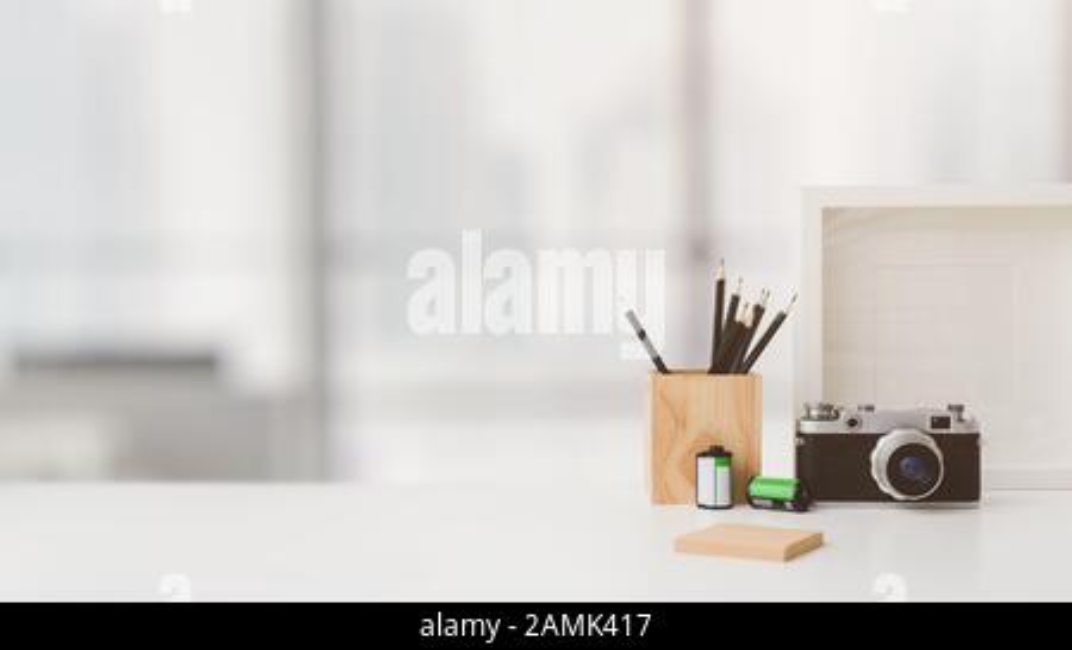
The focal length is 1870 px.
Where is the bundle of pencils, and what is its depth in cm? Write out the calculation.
Position in the image: (730, 329)
Edge pixels: (646, 348), (792, 310)
Size in pixels = sqrt((792 - 646)^2 + (348 - 310)^2) = 151 px
True size: about 11.3 cm
Distance from the camera = focal length * true size / size in pixels = 1870 * 11.3 / 151 = 139.9 cm
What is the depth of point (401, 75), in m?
1.616
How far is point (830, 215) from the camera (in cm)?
148.4
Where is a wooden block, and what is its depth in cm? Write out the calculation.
Position in the image: (751, 544)
Edge pixels: (675, 544), (823, 544)
Size in pixels = 823 - 675 = 148 px
True size: about 9.3 cm
Distance from the camera = focal length * true size / size in pixels = 1870 * 9.3 / 148 = 117.5 cm
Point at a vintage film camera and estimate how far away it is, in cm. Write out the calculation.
Position in the image: (889, 455)
Edge pixels: (796, 448), (980, 460)
Size in pixels = sqrt((980 - 796)^2 + (460 - 448)^2) = 184 px
True size: about 13.4 cm
Distance from the camera = focal length * true size / size in pixels = 1870 * 13.4 / 184 = 136.2 cm
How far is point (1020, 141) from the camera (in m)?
1.599
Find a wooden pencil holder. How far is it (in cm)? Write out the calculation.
Position in the image: (703, 429)
Edge pixels: (653, 503), (751, 375)
Size in pixels = sqrt((751 - 653)^2 + (503 - 375)^2) = 161 px
True size: about 12.0 cm
Distance from the camera = focal length * true size / size in pixels = 1870 * 12.0 / 161 = 139.4 cm
